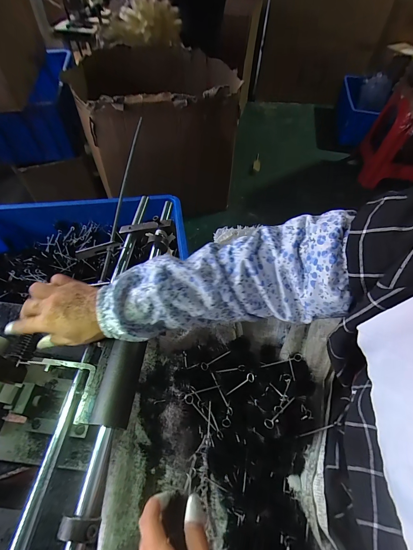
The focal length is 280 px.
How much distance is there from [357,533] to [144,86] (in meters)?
1.633

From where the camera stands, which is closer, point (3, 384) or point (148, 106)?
point (3, 384)

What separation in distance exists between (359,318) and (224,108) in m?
1.074

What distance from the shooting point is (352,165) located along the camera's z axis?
1868 millimetres

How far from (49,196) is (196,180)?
70.8 cm

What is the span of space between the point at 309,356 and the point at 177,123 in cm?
97.2

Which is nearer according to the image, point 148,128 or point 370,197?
point 148,128

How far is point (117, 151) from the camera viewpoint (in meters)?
1.115

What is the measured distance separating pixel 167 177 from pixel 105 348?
3.421 feet

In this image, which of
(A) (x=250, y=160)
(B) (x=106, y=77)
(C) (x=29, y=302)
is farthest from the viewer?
(A) (x=250, y=160)

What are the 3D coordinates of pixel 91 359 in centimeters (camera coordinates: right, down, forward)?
(-14.2, 10.5, 34.9)

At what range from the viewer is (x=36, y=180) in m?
1.273

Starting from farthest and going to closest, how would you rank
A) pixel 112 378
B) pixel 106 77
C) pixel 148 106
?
pixel 106 77
pixel 148 106
pixel 112 378

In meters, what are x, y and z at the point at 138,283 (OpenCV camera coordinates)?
(-0.080, 0.010, 0.328)

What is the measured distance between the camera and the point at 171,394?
0.418 meters

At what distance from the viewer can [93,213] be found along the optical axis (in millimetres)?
875

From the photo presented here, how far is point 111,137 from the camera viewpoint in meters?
1.070

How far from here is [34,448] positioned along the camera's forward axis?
36.4cm

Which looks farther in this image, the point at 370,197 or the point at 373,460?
the point at 370,197

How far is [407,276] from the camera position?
19.6 centimetres

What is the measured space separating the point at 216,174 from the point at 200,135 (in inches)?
8.60

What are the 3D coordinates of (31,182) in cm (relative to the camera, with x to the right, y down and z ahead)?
(-79.2, -42.0, 127.2)

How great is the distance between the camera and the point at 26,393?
35.6cm
